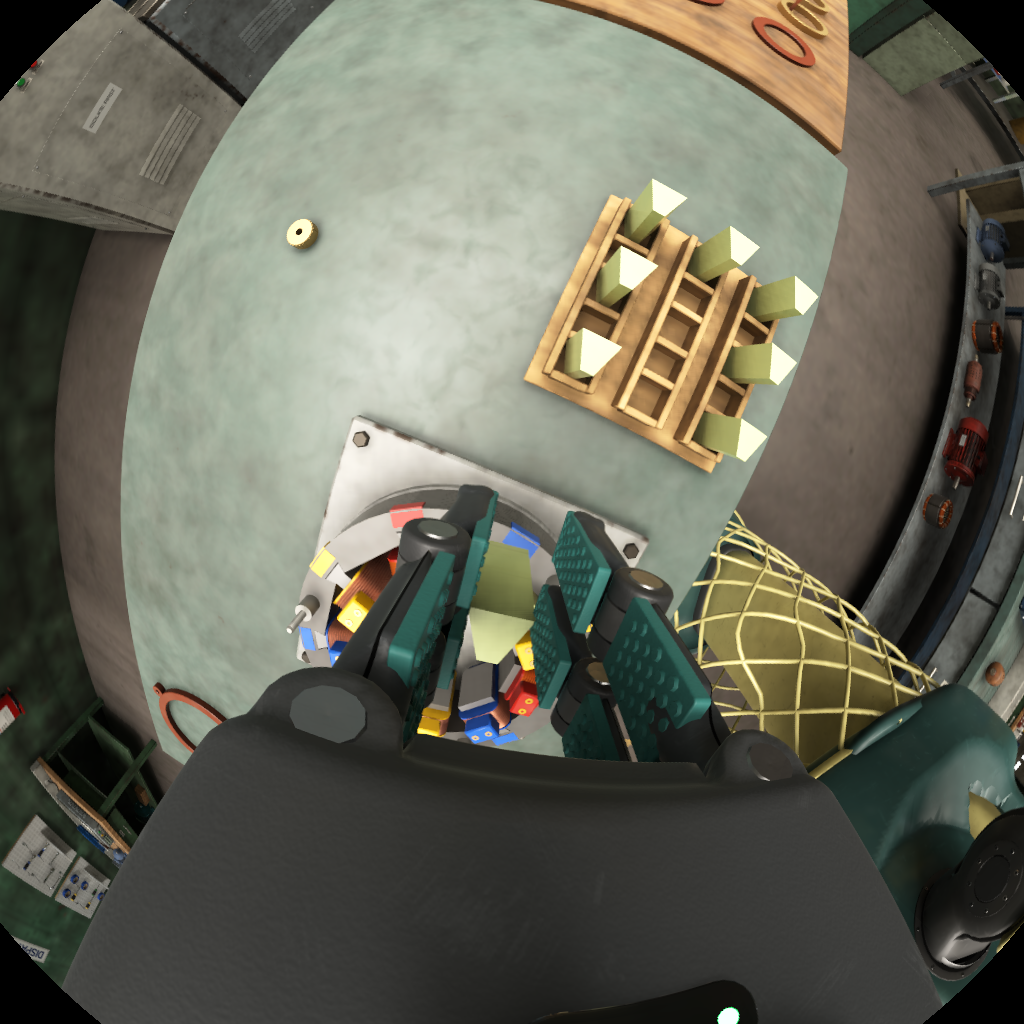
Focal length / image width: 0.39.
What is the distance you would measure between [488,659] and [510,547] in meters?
0.07

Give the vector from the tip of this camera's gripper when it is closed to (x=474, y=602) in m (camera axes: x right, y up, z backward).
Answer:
(-0.015, -0.009, -0.018)

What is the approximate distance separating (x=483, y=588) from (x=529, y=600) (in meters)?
0.02

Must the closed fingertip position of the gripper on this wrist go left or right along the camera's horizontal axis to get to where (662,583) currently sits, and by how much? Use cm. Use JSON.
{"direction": "right", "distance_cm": 3.6}

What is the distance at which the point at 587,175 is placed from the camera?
0.795 ft

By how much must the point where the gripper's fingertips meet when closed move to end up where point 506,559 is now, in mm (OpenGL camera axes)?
(-4, 2, -61)

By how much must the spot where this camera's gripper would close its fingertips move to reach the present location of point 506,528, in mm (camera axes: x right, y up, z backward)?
(-5, 14, -129)

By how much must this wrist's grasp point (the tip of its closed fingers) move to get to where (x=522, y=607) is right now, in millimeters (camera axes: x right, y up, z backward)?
(3, -13, -23)

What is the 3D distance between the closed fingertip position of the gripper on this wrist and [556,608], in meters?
0.02

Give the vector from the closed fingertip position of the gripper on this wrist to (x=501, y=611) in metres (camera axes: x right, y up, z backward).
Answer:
(-0.005, -0.012, -0.017)

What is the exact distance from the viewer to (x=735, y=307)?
257 mm

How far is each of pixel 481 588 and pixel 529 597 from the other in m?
0.02

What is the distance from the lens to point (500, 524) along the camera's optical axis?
0.26m

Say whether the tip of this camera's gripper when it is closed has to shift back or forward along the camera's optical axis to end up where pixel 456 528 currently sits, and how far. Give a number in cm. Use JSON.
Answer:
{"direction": "back", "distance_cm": 3.6}

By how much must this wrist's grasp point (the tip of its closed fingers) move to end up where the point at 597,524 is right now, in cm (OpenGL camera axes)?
(2.7, 2.0, -0.1)

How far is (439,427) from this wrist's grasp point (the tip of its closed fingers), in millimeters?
212

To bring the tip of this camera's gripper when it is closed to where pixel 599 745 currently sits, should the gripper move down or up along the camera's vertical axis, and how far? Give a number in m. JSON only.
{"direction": "down", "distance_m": 0.028}

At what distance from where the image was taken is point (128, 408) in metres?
0.29

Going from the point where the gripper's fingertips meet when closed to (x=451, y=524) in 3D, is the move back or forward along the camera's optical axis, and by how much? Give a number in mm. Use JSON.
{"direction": "back", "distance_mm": 35}

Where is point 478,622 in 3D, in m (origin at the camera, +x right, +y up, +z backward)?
(-0.012, -0.041, -0.143)
